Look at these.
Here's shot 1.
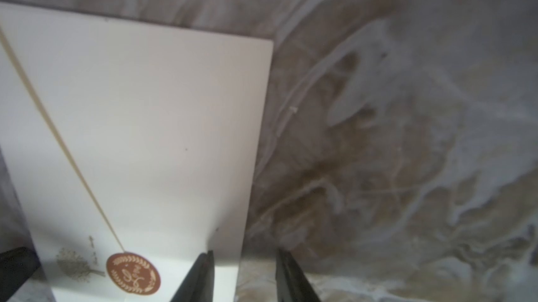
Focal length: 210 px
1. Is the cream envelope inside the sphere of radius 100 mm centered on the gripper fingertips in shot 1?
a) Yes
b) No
a
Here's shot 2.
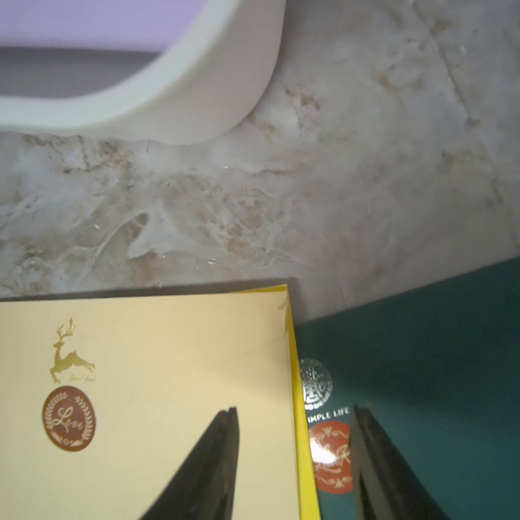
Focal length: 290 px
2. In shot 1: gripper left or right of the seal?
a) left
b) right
b
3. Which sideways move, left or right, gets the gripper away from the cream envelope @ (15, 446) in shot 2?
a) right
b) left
a
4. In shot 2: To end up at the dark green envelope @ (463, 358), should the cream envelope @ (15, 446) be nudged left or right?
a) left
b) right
b
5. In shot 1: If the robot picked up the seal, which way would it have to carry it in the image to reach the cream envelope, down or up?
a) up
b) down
a
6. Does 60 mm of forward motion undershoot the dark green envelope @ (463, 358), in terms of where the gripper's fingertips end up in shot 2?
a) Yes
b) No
b
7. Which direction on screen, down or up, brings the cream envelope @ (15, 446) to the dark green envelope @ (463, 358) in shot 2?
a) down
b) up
b
